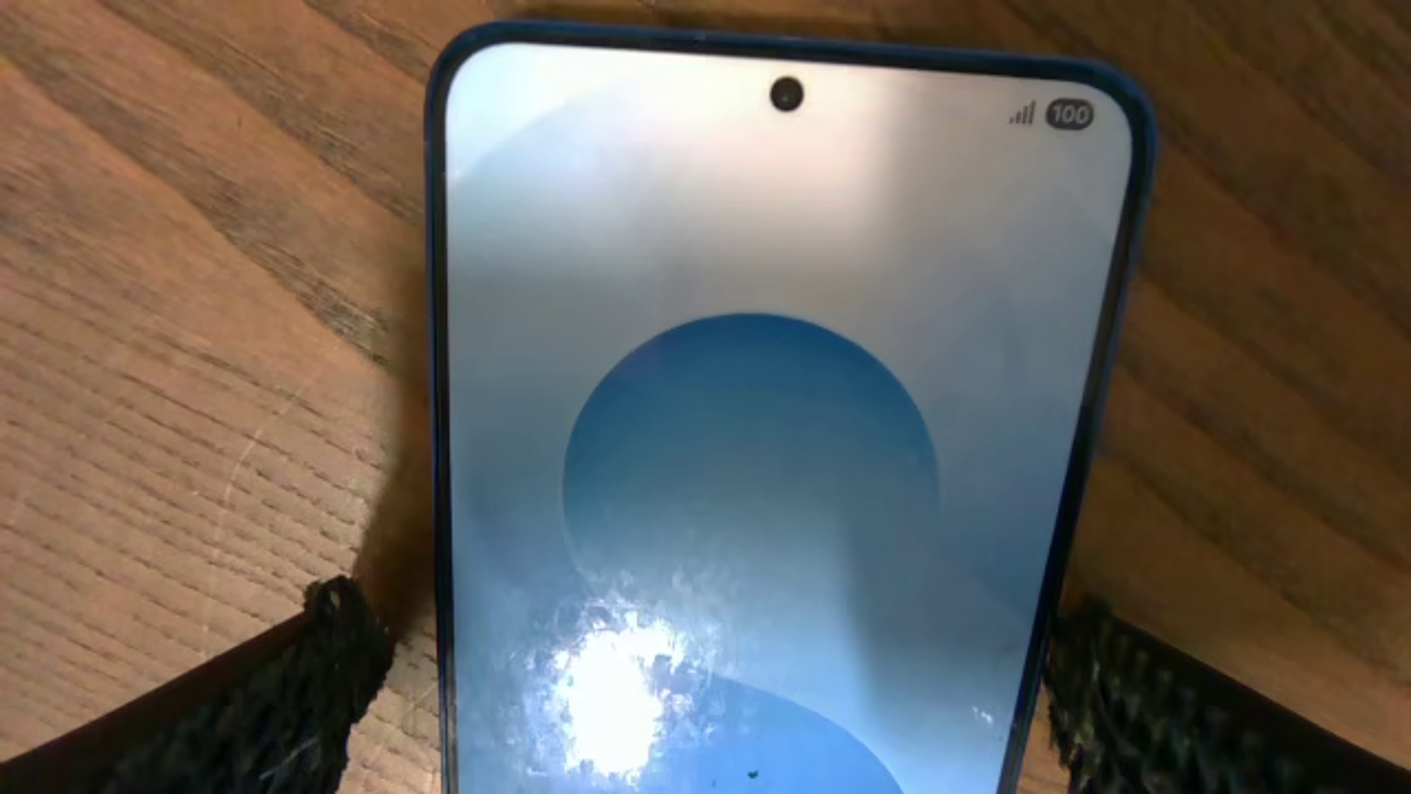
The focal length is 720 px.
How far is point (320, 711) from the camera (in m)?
0.089
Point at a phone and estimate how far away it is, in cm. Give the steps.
Location: (781, 239)
Edges: (435, 409), (1099, 409)
Apparent size = 1099 - 435 = 664 px
True size ≈ 7.7 cm
Depth = focal length * true size / apparent size = 720 * 7.7 / 664 = 8.3 cm
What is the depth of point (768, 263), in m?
0.079
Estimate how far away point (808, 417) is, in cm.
8.3
